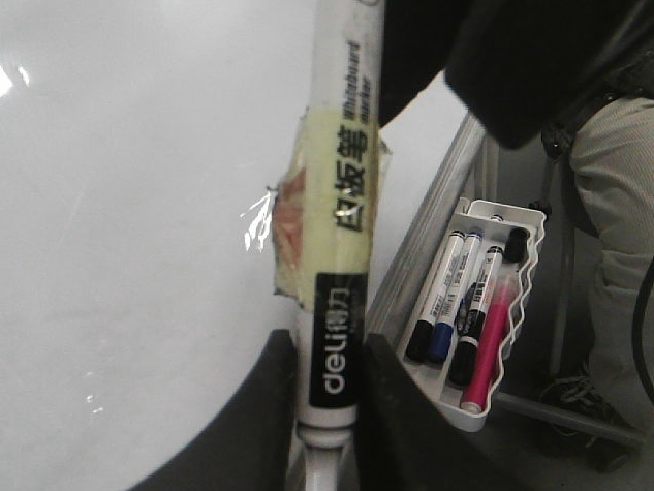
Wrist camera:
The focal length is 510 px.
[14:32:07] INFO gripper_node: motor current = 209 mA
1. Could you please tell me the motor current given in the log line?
209 mA
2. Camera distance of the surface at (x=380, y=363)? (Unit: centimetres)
9.7 cm.
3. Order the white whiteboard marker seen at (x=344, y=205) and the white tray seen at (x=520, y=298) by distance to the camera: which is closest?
The white whiteboard marker.
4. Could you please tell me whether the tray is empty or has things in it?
The tray has several markers in it.
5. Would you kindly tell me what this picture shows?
It shows a white Deli whiteboard marker held up close to the camera over a glossy white surface, with a white tray of markers beyond it.
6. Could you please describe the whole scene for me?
A white marker with black Deli branding and a piece of yellowish tape is held in front of the camera, between dark gripper parts. Behind it is a shiny white surface, and along its edge sits a white tray holding markers, including a bright pink one. On the right, part of a person in light-coloured trousers can be seen.
